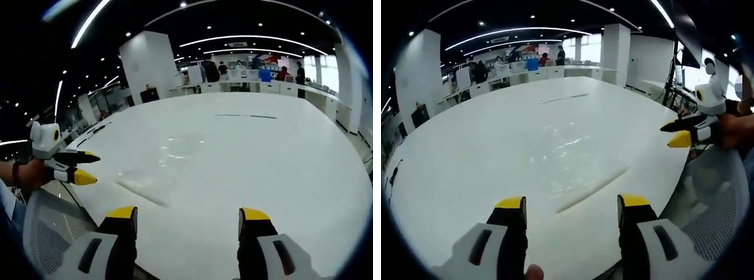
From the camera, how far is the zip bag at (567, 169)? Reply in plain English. 25.0 centimeters or so.
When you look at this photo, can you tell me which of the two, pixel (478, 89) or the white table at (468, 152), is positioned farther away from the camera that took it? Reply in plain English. Pixel (478, 89) is further.
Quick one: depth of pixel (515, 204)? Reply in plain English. Its depth is about 8.7 centimeters.
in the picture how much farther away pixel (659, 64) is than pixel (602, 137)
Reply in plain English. 251.5 centimeters more distance.
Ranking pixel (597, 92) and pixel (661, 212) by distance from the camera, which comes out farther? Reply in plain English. Looks like pixel (597, 92).
